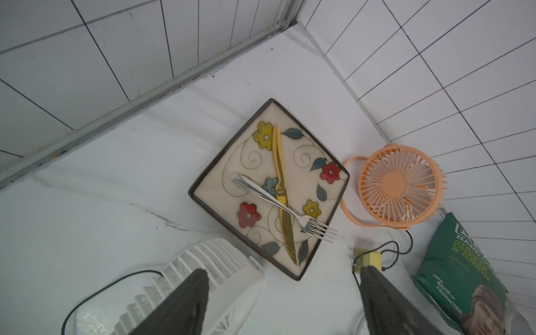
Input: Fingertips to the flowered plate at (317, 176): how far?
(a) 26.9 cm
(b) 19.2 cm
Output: (a) 26.9 cm
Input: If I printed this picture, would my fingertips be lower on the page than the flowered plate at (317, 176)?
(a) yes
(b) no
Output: (a) yes
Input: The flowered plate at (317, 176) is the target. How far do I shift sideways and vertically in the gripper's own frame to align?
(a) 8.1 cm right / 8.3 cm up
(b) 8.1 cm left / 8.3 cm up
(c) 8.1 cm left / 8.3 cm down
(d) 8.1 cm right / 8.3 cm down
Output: (d) 8.1 cm right / 8.3 cm down
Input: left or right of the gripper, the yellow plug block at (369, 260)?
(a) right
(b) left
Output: (a) right
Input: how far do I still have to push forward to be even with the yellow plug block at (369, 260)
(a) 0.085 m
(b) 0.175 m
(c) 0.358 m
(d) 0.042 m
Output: (b) 0.175 m
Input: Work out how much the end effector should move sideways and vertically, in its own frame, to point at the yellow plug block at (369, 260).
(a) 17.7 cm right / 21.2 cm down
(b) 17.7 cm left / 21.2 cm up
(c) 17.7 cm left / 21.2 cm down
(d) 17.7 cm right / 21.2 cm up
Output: (a) 17.7 cm right / 21.2 cm down
